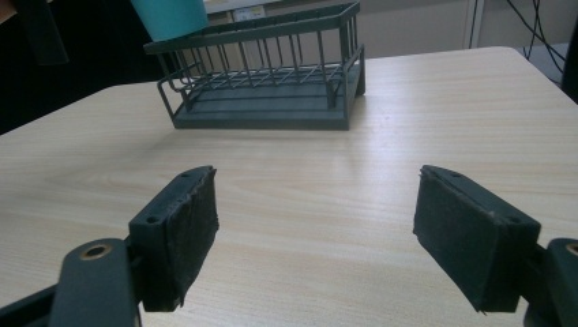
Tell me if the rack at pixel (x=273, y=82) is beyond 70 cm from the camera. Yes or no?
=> No.
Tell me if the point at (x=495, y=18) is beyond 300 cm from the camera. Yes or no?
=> No.
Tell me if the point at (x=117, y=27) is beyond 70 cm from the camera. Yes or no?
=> Yes.
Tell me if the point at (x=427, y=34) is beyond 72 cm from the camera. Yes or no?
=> Yes.
